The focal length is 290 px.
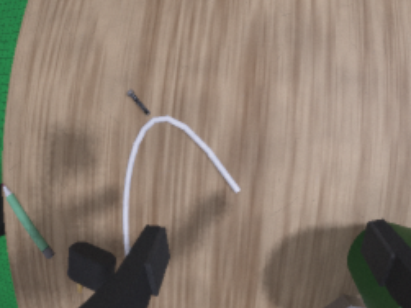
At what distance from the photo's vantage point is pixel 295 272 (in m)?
0.211

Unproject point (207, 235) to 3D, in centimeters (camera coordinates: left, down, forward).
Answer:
(0.0, 6.3, 21.8)

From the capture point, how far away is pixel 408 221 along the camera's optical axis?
195 mm

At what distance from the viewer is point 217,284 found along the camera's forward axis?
0.721 feet

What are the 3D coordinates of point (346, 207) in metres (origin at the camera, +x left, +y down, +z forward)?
(-0.108, 0.045, 0.202)

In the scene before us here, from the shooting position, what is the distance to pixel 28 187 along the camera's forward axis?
23.9 centimetres

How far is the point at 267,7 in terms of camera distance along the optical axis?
200mm

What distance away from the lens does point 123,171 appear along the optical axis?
0.224 meters

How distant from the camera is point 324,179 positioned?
0.203 meters

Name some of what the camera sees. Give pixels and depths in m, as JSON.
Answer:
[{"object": "bolt", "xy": [138, 102], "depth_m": 0.214}, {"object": "pen", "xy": [28, 223], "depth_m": 0.233}, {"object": "charger", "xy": [88, 266], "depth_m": 0.206}]

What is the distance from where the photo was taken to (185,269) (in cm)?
22.2
